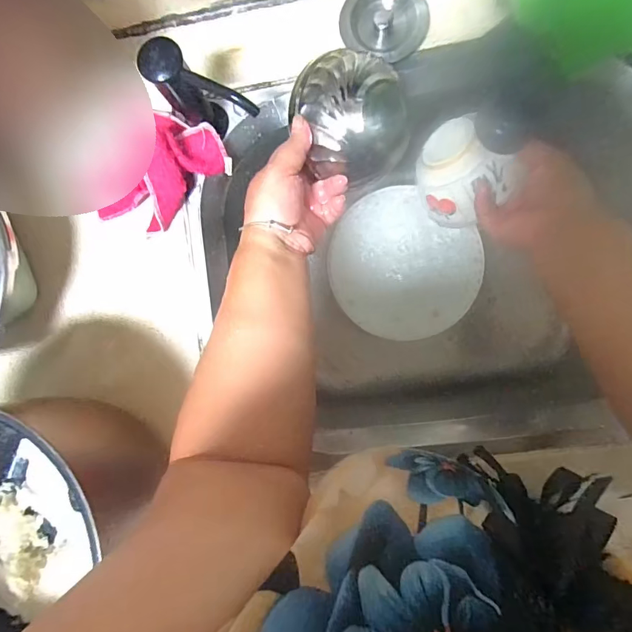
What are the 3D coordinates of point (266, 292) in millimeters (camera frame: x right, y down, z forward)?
(-39, -19, 338)

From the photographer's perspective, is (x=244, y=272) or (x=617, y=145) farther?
(x=617, y=145)

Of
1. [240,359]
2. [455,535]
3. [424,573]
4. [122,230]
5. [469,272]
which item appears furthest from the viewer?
[469,272]

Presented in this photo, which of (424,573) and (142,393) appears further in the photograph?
(142,393)

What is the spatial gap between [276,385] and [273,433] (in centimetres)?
3.5

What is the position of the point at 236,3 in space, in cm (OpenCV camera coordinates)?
(-8.4, -32.7, 44.7)

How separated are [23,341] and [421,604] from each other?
0.517 meters

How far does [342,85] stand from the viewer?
0.348m

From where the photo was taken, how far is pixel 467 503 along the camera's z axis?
8.61 inches

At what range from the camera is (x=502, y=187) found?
1.312ft

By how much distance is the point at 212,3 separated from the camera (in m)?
0.442

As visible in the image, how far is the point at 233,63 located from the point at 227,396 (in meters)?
0.352

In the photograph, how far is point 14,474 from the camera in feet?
1.462

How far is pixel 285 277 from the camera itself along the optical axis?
34.8 centimetres

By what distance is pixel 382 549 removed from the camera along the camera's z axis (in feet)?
0.604

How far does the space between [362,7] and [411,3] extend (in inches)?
1.86

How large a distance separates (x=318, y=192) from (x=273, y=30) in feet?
0.642

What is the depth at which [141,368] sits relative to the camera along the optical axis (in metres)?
0.456

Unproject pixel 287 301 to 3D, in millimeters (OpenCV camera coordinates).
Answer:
(-23, -12, 341)

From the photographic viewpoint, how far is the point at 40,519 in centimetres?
43.5

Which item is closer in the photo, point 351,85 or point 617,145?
point 351,85

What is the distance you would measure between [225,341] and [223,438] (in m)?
0.071

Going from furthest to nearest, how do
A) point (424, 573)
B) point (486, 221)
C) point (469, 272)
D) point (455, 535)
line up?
point (469, 272) > point (486, 221) > point (455, 535) > point (424, 573)
